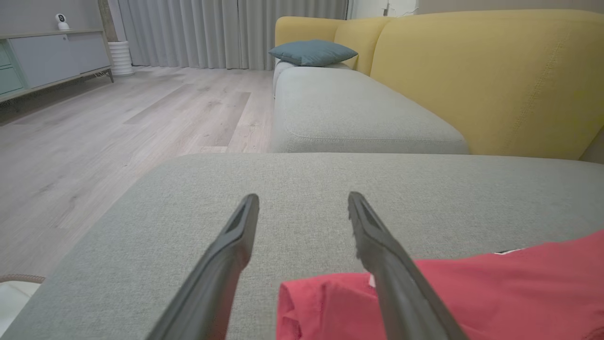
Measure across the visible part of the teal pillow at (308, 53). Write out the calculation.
True size ≈ 64.6 cm
Edges: (269, 53), (357, 53)
Apparent size = 357 - 269 = 88 px
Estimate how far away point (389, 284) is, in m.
0.07
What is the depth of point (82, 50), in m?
1.92
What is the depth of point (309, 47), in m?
1.60
